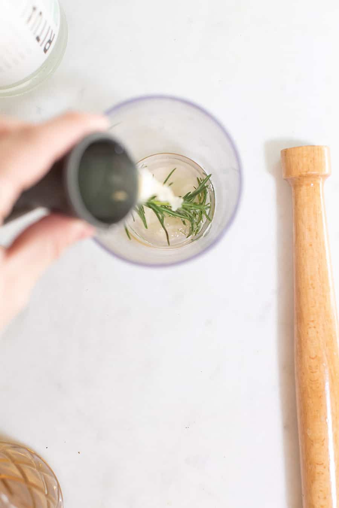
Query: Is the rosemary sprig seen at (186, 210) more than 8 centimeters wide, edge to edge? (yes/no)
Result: no
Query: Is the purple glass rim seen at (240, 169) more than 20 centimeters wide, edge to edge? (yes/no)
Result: no
